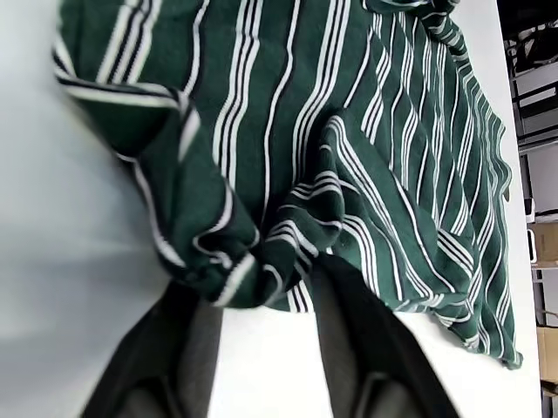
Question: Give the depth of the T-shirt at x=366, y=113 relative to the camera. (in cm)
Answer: Looks like 15.6 cm.

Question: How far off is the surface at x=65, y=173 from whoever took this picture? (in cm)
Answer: It's about 8.8 cm away.

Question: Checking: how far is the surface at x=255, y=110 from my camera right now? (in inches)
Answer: 4.6 in or so.

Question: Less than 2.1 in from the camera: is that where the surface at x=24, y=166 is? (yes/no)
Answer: no

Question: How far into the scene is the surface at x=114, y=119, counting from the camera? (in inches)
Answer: It's roughly 3.3 in from the lens.

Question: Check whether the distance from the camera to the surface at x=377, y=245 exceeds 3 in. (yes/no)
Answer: yes

